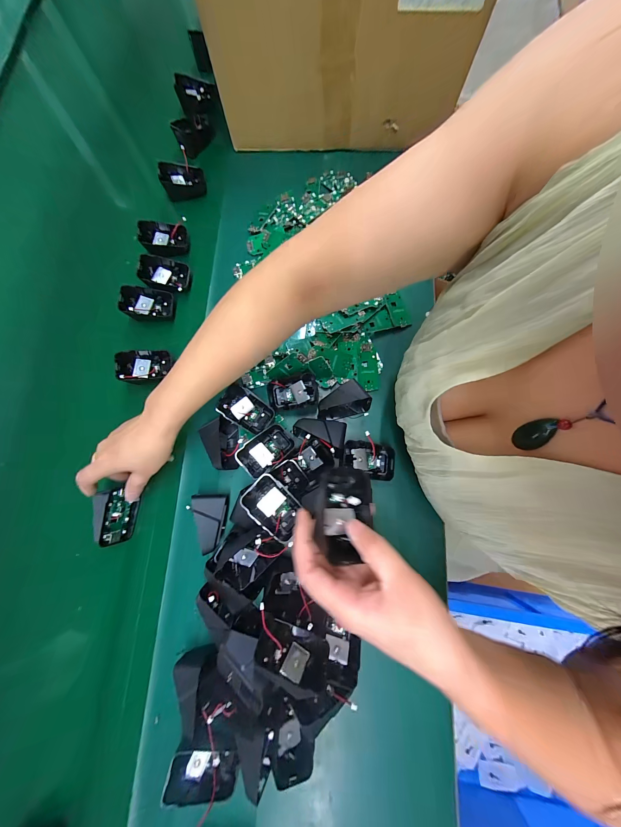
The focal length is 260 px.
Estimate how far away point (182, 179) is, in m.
0.42
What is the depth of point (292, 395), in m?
0.34
